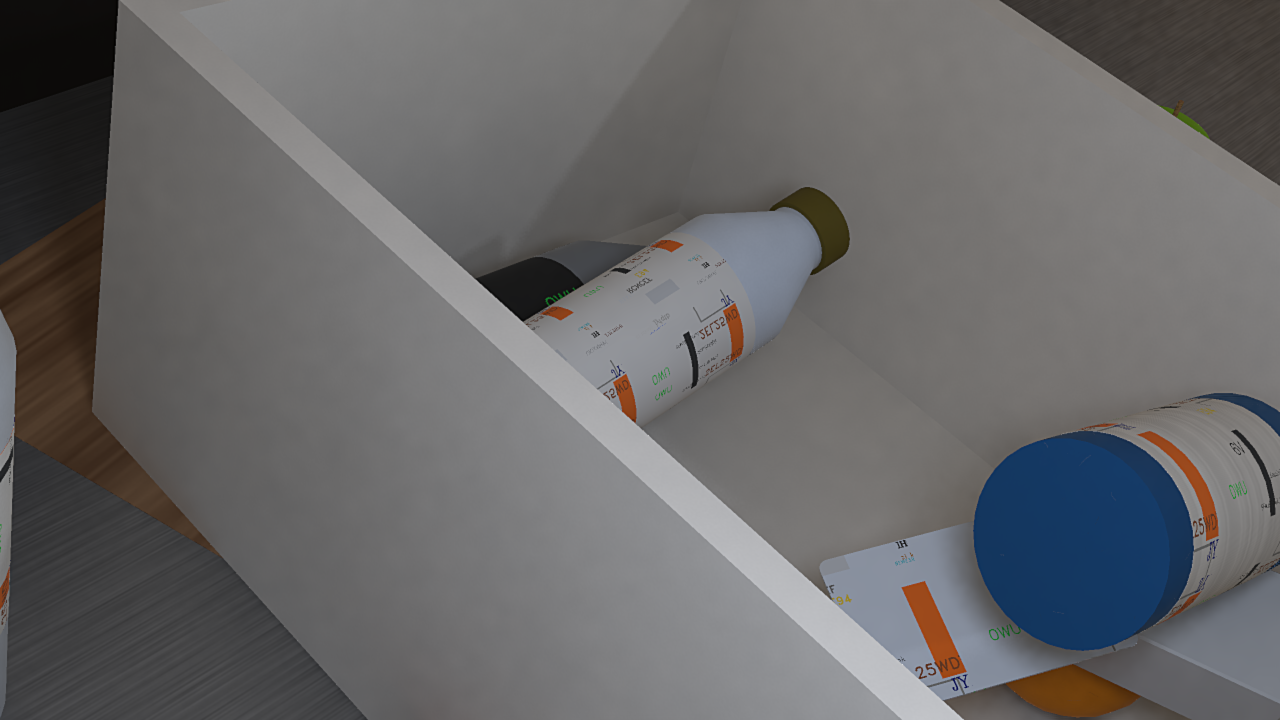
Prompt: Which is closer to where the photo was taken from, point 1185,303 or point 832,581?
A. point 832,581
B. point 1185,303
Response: A

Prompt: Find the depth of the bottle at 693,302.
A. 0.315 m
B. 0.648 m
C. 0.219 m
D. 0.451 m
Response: B

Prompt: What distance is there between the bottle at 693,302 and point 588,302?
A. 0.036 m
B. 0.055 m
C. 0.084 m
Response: A

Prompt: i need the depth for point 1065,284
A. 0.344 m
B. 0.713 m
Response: B

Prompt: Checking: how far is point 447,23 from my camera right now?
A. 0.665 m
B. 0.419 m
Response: A

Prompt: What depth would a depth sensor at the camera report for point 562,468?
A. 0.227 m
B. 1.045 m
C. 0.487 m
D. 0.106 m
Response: C

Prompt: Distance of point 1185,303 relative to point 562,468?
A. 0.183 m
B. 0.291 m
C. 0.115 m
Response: B

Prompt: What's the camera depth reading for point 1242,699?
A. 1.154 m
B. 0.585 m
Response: B

